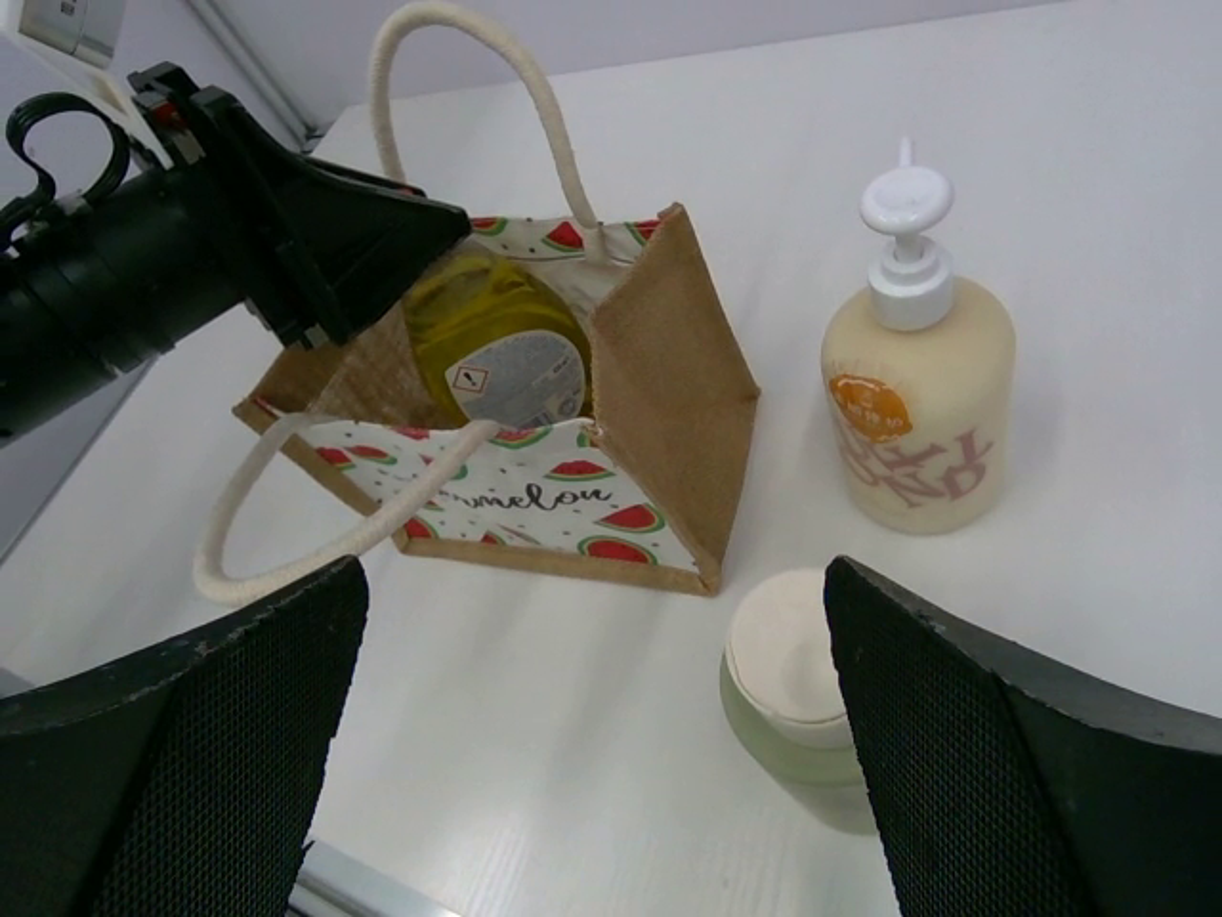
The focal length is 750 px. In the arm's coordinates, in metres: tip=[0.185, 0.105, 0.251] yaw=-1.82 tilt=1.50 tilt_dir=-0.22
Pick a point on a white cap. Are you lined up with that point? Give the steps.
White cap: pixel (905, 199)
Where the gripper would land, going straight down: (731, 735)
Gap right in the picture ~ 0.089 m
Gap up in the picture ~ 0.148 m
Picture right, in the arm's axes = (cos(yaw), sin(yaw)) = (cos(-1.82), sin(-1.82)) = (-0.247, -0.969)
Picture up, in the arm's axes = (-sin(yaw), cos(yaw)) = (0.969, -0.247)
Move = gap right * picture right + gap up * picture up = 0.089 * (-0.247, -0.969) + 0.148 * (0.969, -0.247) = (0.121, -0.123) m
New position = tip + move = (0.185, 0.105) + (0.121, -0.123) = (0.306, -0.018) m
Distance to move = sqrt(0.121**2 + (-0.123)**2) = 0.173 m
Lined up (within 0.02 m)? 0.173 >= 0.02, so no
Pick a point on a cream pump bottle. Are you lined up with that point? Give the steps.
Cream pump bottle: pixel (919, 352)
Where the gripper would land, going straight down: (731, 735)
Gap right in the picture ~ 0.088 m
Gap up in the picture ~ 0.132 m
Picture right, in the arm's axes = (cos(yaw), sin(yaw)) = (cos(-1.82), sin(-1.82)) = (-0.247, -0.969)
Picture up, in the arm's axes = (-sin(yaw), cos(yaw)) = (0.969, -0.247)
Move = gap right * picture right + gap up * picture up = 0.088 * (-0.247, -0.969) + 0.132 * (0.969, -0.247) = (0.106, -0.118) m
New position = tip + move = (0.185, 0.105) + (0.106, -0.118) = (0.291, -0.013) m
Distance to move = sqrt(0.106**2 + (-0.118)**2) = 0.159 m
Lined up (within 0.02 m)? 0.159 >= 0.02, so no
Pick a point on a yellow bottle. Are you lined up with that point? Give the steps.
Yellow bottle: pixel (499, 342)
Where the gripper would land, going straight down: (731, 735)
Gap right in the picture ~ -0.103 m
Gap up in the picture ~ 0.208 m
Picture right, in the arm's axes = (cos(yaw), sin(yaw)) = (cos(-1.82), sin(-1.82)) = (-0.247, -0.969)
Picture up, in the arm's axes = (-sin(yaw), cos(yaw)) = (0.969, -0.247)
Move = gap right * picture right + gap up * picture up = -0.103 * (-0.247, -0.969) + 0.208 * (0.969, -0.247) = (0.227, 0.048) m
New position = tip + move = (0.185, 0.105) + (0.227, 0.048) = (0.412, 0.153) m
Distance to move = sqrt(0.227**2 + 0.048**2) = 0.232 m
Lined up (within 0.02 m)? 0.232 >= 0.02, so no
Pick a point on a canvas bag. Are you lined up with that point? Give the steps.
Canvas bag: pixel (621, 495)
Where the gripper would land, going straight down: (731, 735)
Gap right in the picture ~ -0.047 m
Gap up in the picture ~ 0.120 m
Picture right, in the arm's axes = (cos(yaw), sin(yaw)) = (cos(-1.82), sin(-1.82)) = (-0.247, -0.969)
Picture up, in the arm's axes = (-sin(yaw), cos(yaw)) = (0.969, -0.247)
Move = gap right * picture right + gap up * picture up = -0.047 * (-0.247, -0.969) + 0.120 * (0.969, -0.247) = (0.128, 0.016) m
New position = tip + move = (0.185, 0.105) + (0.128, 0.016) = (0.313, 0.121) m
Distance to move = sqrt(0.128**2 + 0.016**2) = 0.129 m
Lined up (within 0.02 m)? 0.129 >= 0.02, so no
